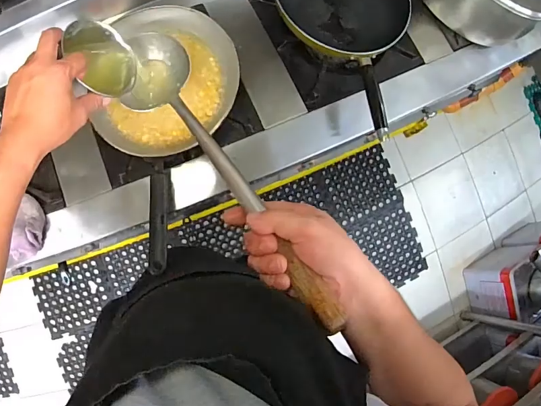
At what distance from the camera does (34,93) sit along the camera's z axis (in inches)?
14.82

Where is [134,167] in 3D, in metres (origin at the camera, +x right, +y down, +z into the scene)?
(-0.249, -0.064, 0.728)

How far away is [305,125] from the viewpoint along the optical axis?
0.843 meters

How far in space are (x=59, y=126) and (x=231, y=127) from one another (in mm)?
398

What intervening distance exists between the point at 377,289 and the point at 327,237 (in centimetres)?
8.2

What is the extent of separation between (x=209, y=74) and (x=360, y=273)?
18.83 inches

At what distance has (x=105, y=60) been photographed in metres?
0.535

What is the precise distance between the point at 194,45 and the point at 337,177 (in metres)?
1.013

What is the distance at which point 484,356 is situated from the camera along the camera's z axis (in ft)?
4.954

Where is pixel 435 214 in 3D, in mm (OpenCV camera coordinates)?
(729, 65, 1701)

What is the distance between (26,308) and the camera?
55.62 inches

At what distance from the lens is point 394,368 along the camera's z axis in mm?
413

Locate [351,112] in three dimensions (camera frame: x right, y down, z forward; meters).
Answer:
(0.175, -0.181, 0.845)

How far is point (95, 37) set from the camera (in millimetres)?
511

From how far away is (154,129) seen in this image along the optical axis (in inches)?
27.55

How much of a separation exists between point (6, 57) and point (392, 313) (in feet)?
3.084

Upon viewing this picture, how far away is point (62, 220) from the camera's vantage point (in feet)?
2.363
